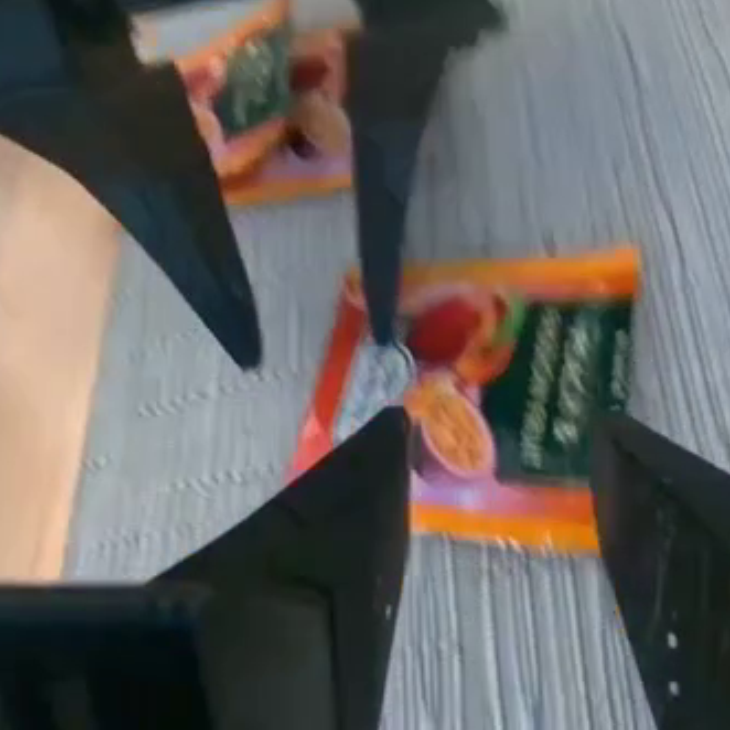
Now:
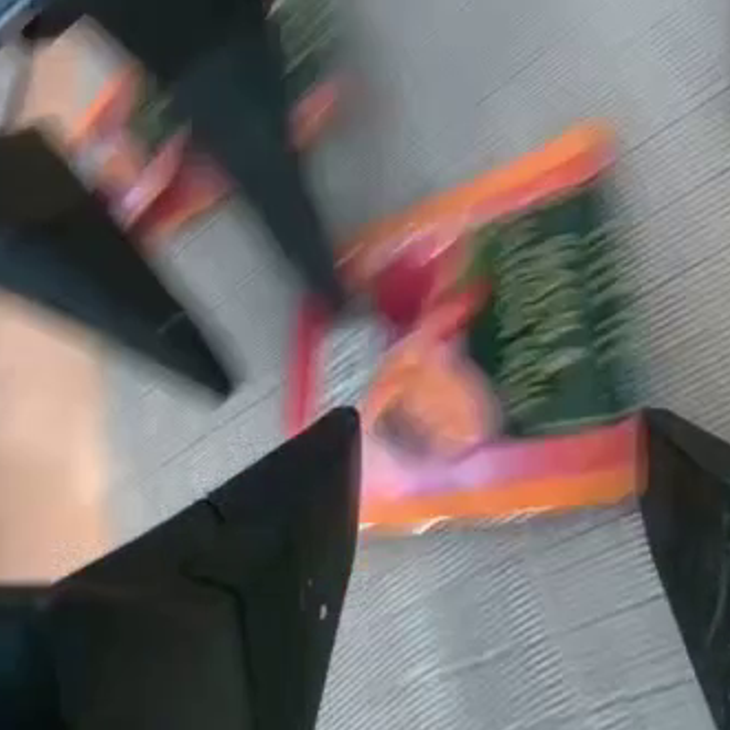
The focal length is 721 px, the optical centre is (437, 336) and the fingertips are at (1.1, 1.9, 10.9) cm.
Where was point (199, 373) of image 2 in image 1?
[231, 343]
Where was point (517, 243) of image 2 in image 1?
[550, 323]
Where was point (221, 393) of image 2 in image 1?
[239, 366]
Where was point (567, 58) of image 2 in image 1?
[633, 193]
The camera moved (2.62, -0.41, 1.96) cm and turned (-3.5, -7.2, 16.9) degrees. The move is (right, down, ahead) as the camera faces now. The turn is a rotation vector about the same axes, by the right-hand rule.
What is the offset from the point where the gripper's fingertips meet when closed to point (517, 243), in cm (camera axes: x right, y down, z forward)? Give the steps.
Match in image 1: (550, 323)
Lens distortion: small
Corrected for the turn = (550, 323) rotated by (3.5, 7.2, -16.9) degrees = (629, 232)
Parallax in x = 629 - 517 = 112 px
Pixels from centre = 629 - 437 = 192 px
Depth = (focal length × move right - pixels from centre × move ahead) / parallax = (721 × 2.62 - 192 × 1.96) / 112 = (1889.02 - 376.32) / 112 = 1512.7 / 112 = 13.5 cm
Right of the camera = (x - centre x) × depth / focal length = (517 - 437) × 13.5 / 721 = 1.5 cm
Down from the camera = (y - centre y) × depth / focal length = (243 - 336) × 13.5 / 721 = -1.7 cm
From the fingertips = (right, down, depth) - fingertips = (1.5, -1.7, 13.5) - (1.1, 1.9, 10.9) = (0.4, -3.6, 2.6) cm
Would closing now pinch that exact spot? no
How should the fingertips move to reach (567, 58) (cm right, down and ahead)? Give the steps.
Match in image 1: (633, 193)
Lens distortion: small
Corrected for the turn = (633, 193) rotated by (3.5, 7.2, -16.9) degrees = (677, 73)
Parallax in x = 677 - 567 = 110 px
Pixels from centre = 677 - 437 = 240 px
Depth = (focal length × move right - pixels from centre × move ahead) / parallax = (721 × 2.62 - 240 × 1.96) / 110 = (1889.02 - 470.4) / 110 = 1418.62 / 110 = 12.9 cm
Right of the camera = (x - centre x) × depth / focal length = (567 - 437) × 12.9 / 721 = 2.3 cm
Down from the camera = (y - centre y) × depth / focal length = (58 - 336) × 12.9 / 721 = -5.0 cm
From the fingertips = (right, down, depth) - fingertips = (2.3, -5.0, 12.9) - (1.1, 1.9, 10.9) = (1.2, -6.9, 2.0) cm
Would closing now pinch that exact spot? no
